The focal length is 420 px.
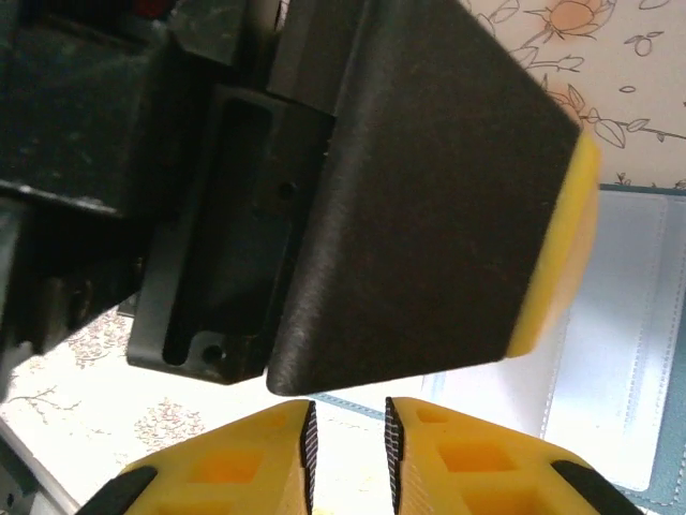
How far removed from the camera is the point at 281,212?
0.197ft

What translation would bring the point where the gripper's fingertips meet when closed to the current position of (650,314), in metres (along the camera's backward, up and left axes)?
(-0.037, 0.017, -0.095)

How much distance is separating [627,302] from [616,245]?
0.73 inches

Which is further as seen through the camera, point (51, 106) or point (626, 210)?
point (626, 210)

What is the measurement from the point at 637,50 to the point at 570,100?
2.3 centimetres

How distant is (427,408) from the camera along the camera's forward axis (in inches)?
3.24

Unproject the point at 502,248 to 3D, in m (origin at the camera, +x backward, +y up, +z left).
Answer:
(-0.061, 0.001, -0.023)

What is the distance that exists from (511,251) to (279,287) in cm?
3.5

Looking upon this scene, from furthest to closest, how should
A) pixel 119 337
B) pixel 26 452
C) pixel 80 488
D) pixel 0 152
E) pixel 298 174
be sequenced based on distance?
pixel 26 452
pixel 80 488
pixel 119 337
pixel 298 174
pixel 0 152

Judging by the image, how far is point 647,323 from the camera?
13.1 centimetres

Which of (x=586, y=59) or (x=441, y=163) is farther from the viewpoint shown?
(x=586, y=59)

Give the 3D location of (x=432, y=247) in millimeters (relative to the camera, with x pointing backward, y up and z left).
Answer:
(-58, 1, -12)

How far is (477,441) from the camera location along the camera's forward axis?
2.78 inches

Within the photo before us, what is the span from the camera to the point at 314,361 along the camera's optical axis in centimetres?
5.8

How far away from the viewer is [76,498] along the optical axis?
10.78 inches

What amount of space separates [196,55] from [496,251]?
0.048m

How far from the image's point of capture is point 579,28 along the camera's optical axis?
0.465 ft

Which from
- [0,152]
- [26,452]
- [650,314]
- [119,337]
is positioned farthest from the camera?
[26,452]

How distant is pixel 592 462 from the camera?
141mm

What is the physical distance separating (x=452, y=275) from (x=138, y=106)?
0.044m

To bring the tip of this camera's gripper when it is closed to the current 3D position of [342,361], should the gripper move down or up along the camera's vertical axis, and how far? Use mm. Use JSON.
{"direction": "up", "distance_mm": 21}

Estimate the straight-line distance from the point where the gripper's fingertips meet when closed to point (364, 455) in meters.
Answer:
0.105

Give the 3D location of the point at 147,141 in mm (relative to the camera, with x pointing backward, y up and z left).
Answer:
(-43, 12, 20)

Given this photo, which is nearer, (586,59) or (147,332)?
(147,332)

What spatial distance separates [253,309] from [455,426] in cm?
4.1

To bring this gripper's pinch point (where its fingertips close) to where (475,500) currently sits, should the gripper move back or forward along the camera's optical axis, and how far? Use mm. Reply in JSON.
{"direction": "back", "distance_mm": 35}

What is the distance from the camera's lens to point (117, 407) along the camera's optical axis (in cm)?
25.2
